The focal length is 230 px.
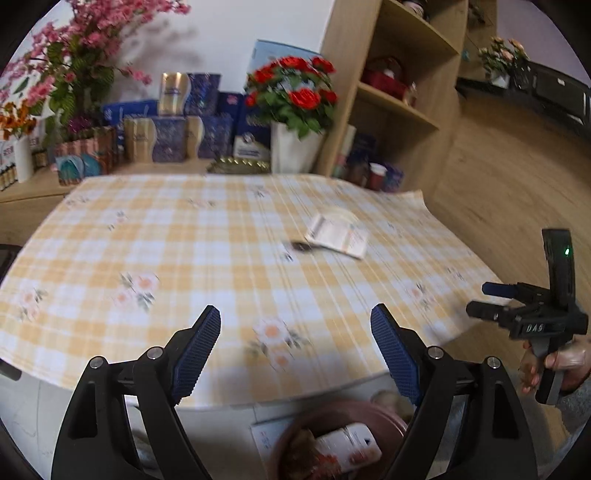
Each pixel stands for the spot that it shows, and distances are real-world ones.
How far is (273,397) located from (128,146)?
86.8 cm

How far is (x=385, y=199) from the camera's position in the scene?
74.8cm

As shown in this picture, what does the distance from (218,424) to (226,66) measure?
1.233 metres

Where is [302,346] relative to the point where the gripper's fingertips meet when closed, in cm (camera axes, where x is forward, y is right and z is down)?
(10.4, 1.0, 7.7)

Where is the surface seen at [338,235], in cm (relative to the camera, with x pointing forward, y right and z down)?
(40.5, 8.0, -1.8)

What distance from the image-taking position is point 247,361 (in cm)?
20.5

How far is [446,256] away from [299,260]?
432mm

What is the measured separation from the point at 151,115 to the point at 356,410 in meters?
1.005

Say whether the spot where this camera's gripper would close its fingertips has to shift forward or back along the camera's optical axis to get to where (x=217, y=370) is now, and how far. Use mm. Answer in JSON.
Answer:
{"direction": "forward", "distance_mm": 57}

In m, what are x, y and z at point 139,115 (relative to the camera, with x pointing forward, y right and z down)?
(0.603, -0.583, -0.492)

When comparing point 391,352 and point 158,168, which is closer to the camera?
point 391,352

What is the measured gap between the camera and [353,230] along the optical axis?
41.1 cm

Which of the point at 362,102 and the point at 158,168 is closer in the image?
the point at 158,168

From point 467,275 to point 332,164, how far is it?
1.687 ft

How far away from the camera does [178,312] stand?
0.748ft

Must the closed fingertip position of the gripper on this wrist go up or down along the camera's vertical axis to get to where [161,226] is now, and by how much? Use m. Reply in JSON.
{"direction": "up", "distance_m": 0.067}

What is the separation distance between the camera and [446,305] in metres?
0.345

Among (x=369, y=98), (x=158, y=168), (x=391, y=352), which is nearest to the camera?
(x=391, y=352)

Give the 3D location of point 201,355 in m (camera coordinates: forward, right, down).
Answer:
(0.085, -0.040, 0.048)

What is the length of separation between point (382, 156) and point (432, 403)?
1.141 meters

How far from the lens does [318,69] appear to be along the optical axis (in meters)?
0.521

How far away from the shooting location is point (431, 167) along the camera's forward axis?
76.9cm

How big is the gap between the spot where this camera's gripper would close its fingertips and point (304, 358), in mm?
127

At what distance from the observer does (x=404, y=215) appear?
0.668 meters

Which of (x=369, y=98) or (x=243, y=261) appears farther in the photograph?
(x=369, y=98)

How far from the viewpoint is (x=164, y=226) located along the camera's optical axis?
34.6 centimetres

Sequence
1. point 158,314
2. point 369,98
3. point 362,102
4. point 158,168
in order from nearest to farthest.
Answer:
point 158,314
point 158,168
point 369,98
point 362,102
